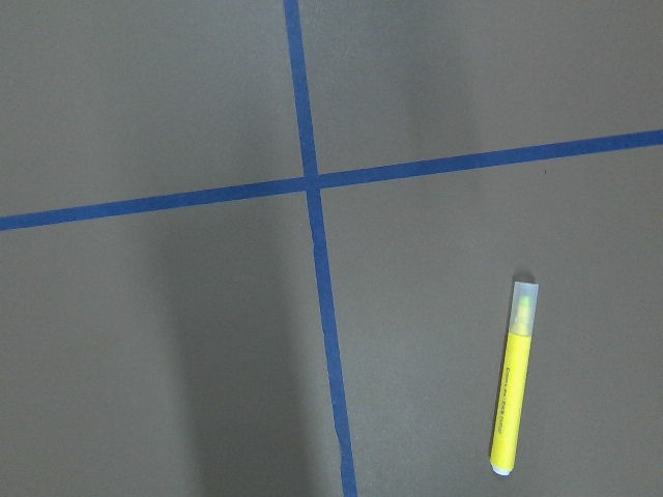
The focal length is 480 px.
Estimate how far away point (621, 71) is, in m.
0.315
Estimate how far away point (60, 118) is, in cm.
34.2
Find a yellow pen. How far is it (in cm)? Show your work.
Pixel: (523, 305)
Edge pixels: (500, 474), (526, 283)
Size in pixels = √((526 − 500)² + (474 − 283)²) = 193 px
Physical size ≈ 13.4 cm
Distance = focal length × physical size ÷ size in pixels = 480 × 13.4 ÷ 193 = 33.3 cm
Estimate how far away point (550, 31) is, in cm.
31.6
